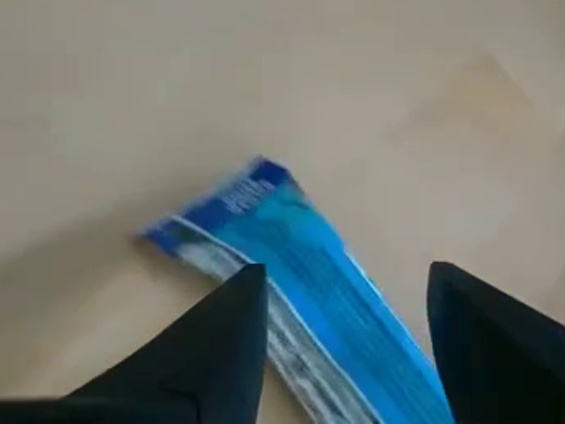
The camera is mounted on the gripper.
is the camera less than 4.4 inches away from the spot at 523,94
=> no
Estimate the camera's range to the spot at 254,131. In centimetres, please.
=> 14.8 centimetres
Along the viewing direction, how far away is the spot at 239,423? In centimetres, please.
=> 8.2 centimetres
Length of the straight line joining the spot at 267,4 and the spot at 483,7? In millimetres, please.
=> 106 millimetres
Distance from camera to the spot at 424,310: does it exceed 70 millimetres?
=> yes
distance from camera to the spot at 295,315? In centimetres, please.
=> 12.6 centimetres
